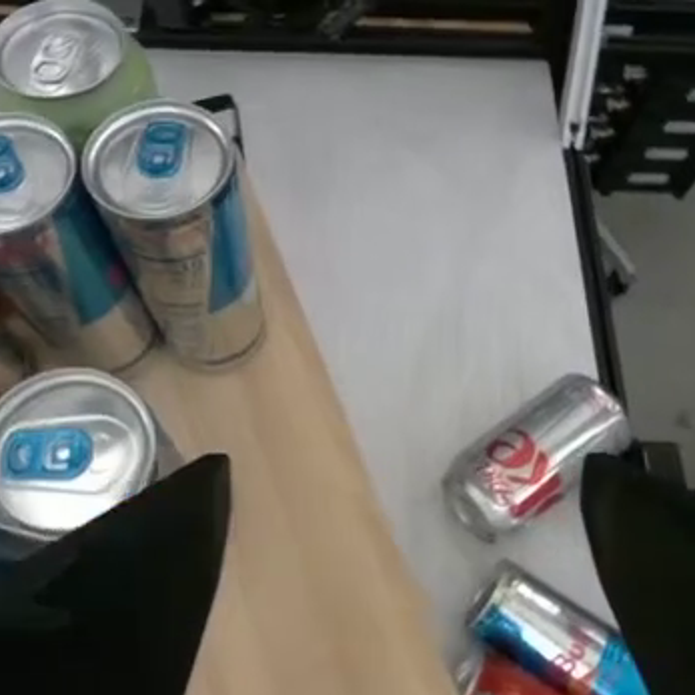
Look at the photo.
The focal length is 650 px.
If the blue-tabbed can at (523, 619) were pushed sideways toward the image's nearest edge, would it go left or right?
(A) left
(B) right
B
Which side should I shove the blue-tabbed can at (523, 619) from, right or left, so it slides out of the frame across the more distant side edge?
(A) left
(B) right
B
